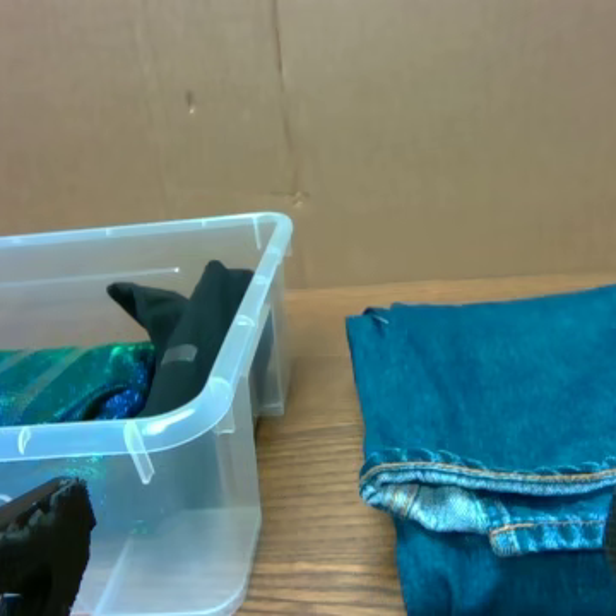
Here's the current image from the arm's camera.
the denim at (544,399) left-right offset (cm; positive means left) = -11.8
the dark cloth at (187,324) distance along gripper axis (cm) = 25.2
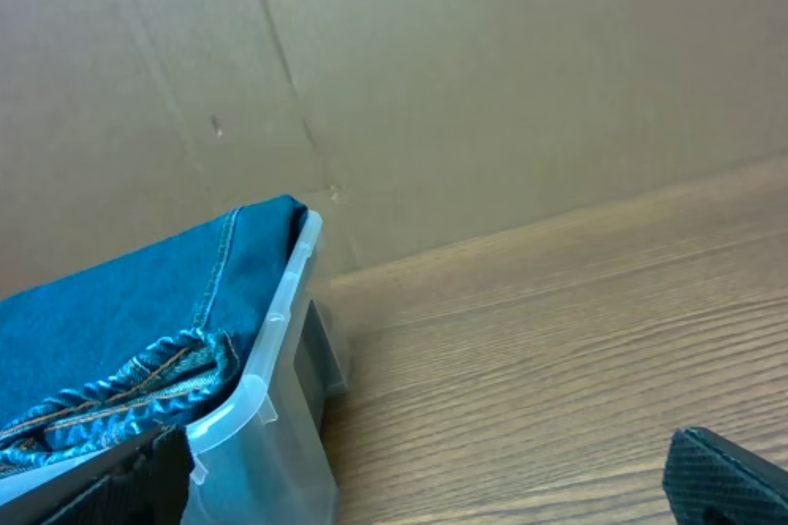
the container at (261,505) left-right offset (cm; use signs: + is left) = 8.0
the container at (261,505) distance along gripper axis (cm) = 10.4
